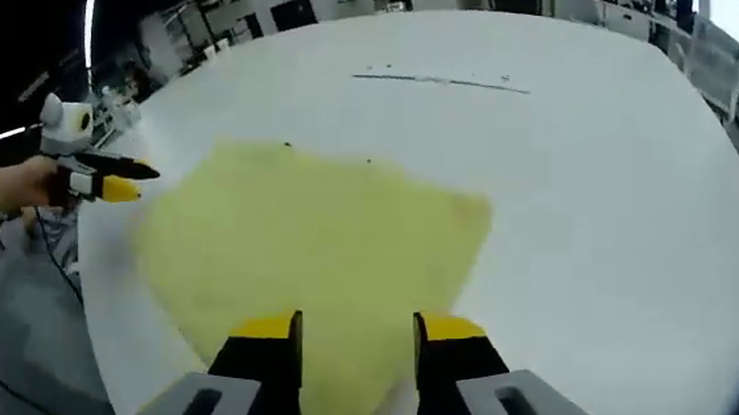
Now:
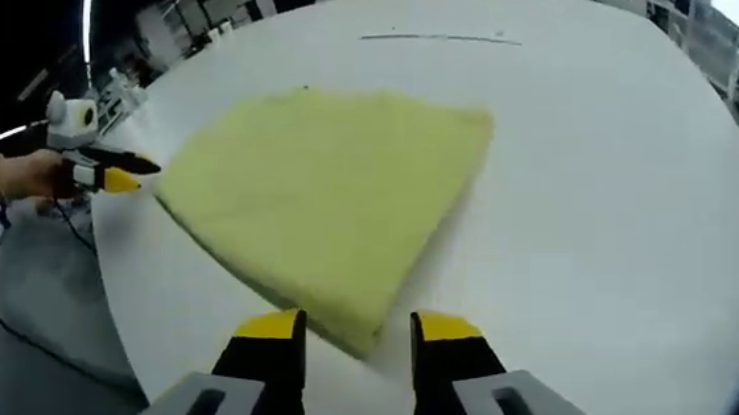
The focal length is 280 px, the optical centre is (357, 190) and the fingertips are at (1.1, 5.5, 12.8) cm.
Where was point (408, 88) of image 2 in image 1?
[398, 155]
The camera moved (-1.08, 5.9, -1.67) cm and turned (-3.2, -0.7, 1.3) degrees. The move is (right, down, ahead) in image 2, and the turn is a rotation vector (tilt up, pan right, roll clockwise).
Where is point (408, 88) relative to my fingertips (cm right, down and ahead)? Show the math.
Same point in image 1: (398, 155)
Lens distortion: too large to triangulate
Estimated depth: about 28.8 cm
Right of the camera: about 5.6 cm
Down from the camera: about -11.1 cm
Offset = (right, down, depth) - fingertips = (5.6, -11.1, 28.8) - (1.1, 5.5, 12.8) = (4.5, -16.6, 16.0) cm
If I closed now, would that point be between the fingertips? no
